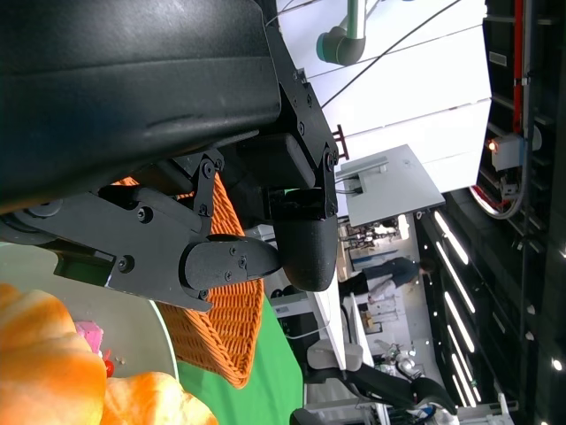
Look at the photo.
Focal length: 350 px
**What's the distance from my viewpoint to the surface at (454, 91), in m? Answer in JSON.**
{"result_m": 1.790}

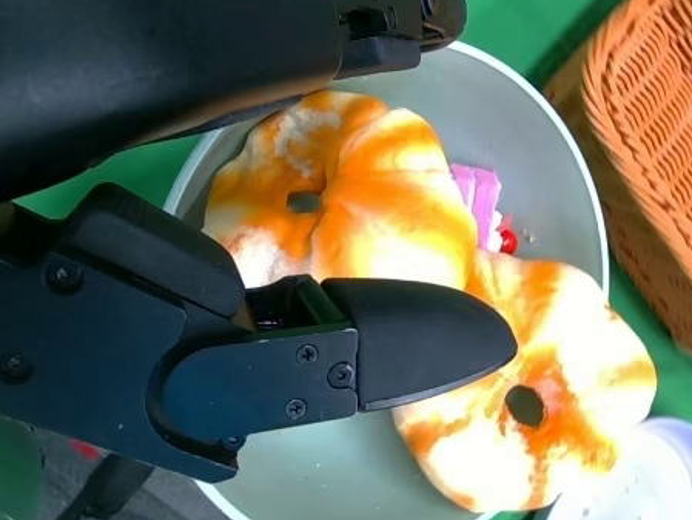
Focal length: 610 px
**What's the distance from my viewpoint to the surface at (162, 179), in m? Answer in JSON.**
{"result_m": 0.272}

